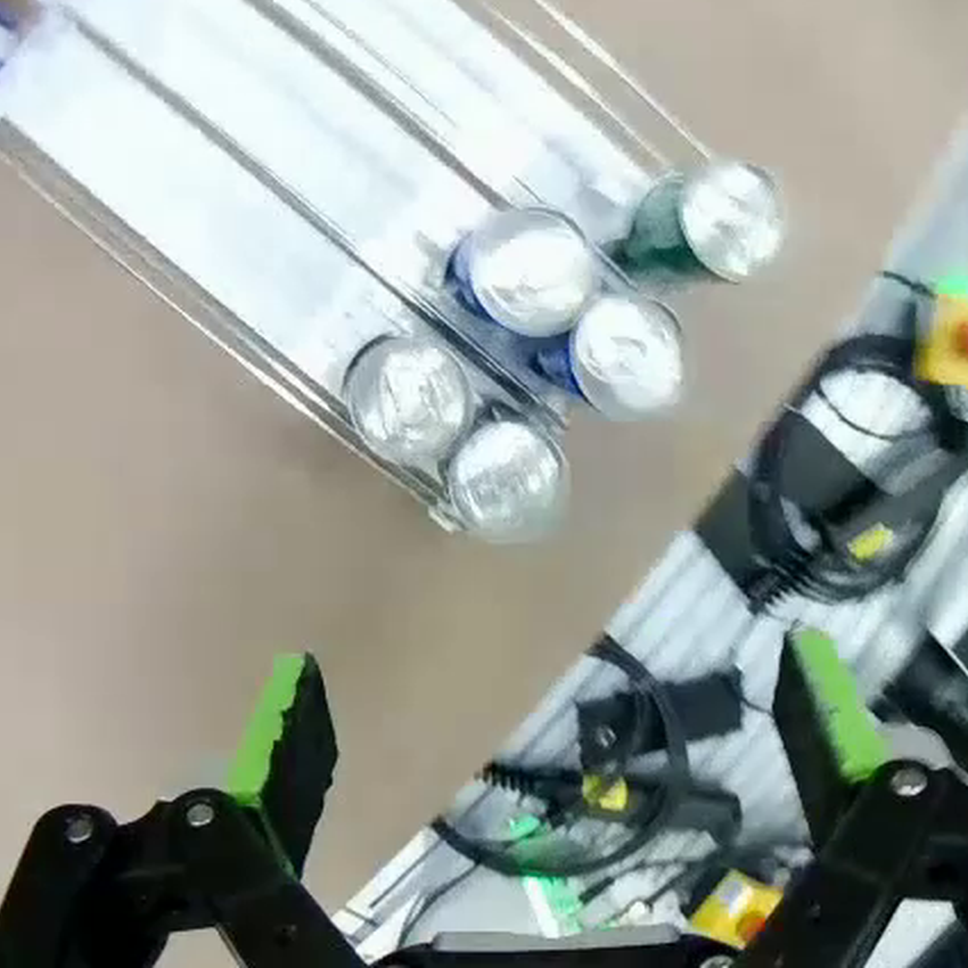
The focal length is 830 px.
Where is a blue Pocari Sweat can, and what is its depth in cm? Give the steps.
Location: (620, 358)
Edge pixels: (591, 401), (653, 303)
Span in pixels = √((653 - 591)² + (401 - 303)²) = 116 px
Actual span ≈ 4.9 cm
Distance = focal length · actual span / span in pixels = 830 · 4.9 / 116 = 35.1 cm
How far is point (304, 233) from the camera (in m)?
0.43
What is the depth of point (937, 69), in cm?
49.1
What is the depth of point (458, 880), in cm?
66.8
